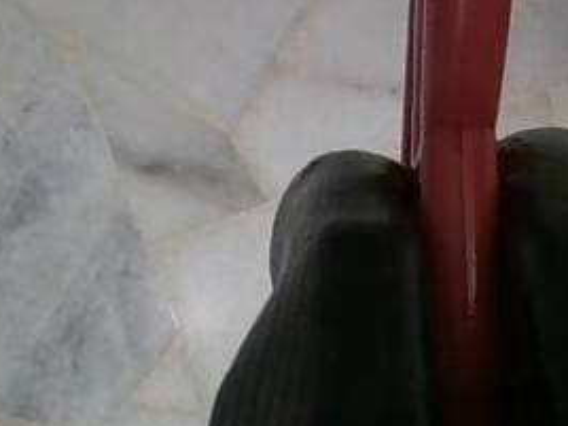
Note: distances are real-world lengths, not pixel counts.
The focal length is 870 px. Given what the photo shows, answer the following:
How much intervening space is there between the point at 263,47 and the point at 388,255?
56.8cm

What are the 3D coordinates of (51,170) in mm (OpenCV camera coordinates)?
(-178, -34, 693)

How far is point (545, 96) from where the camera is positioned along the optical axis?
0.582 metres

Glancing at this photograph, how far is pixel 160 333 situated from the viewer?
2.324ft

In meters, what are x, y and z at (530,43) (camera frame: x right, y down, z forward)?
(0.172, -0.117, 0.574)

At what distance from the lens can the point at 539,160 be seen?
0.248ft

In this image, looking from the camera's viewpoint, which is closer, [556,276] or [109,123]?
[556,276]

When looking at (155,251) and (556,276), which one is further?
(155,251)

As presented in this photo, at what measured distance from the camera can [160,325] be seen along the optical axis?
27.81 inches

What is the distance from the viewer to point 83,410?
744 mm

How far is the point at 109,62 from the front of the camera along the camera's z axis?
0.657 m

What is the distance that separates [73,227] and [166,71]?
150 millimetres

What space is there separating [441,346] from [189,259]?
62.0 cm

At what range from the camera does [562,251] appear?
0.218 ft

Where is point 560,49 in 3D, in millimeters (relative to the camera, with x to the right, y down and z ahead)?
(192, -112, 570)

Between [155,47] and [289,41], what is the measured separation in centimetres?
10.2

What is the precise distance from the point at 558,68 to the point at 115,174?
0.344m

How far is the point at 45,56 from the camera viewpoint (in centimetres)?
66.8

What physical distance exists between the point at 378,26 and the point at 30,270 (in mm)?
344

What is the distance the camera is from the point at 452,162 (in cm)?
7.4
